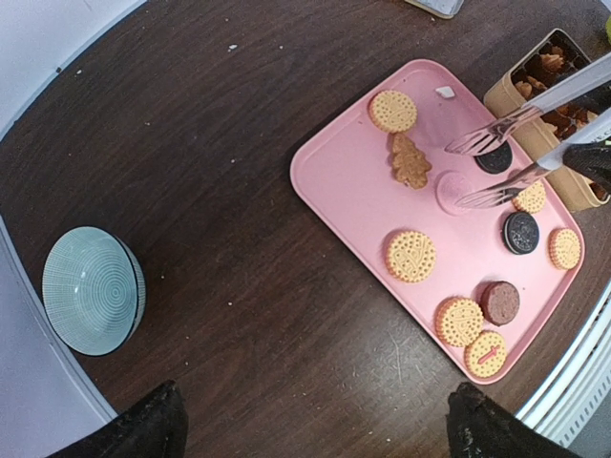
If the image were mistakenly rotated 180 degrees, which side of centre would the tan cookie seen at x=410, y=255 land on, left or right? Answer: Left
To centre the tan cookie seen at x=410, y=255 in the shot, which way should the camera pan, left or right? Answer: Right
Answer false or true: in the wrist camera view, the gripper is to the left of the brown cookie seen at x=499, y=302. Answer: True
